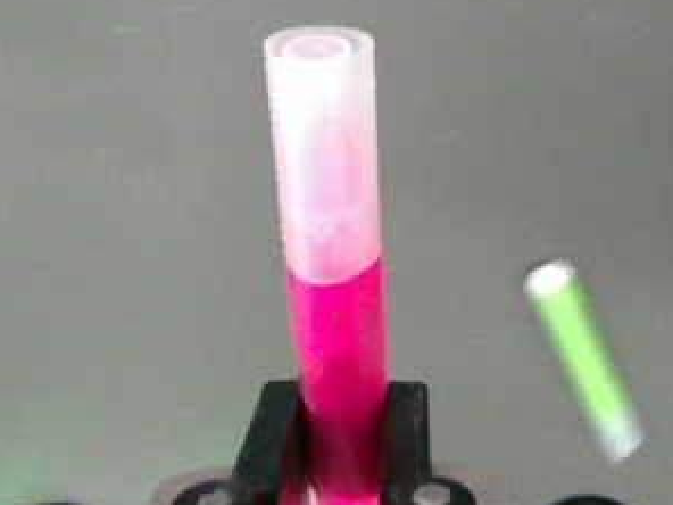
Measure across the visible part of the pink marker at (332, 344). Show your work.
Real size ≈ 1.4 cm
Opposite edges: (293, 346), (384, 342)
Apparent size = √((384 − 293)² + (346 − 342)²) = 91 px
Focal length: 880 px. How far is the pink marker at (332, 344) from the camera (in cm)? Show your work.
Distance = focal length × real size ÷ apparent size = 880 × 1.4 ÷ 91 = 13.5 cm
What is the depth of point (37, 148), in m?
0.41
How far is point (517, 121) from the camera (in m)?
0.36
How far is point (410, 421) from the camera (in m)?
0.14
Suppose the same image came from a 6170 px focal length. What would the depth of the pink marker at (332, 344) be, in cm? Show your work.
Distance = focal length × real size ÷ apparent size = 6170 × 1.4 ÷ 91 = 94.9 cm
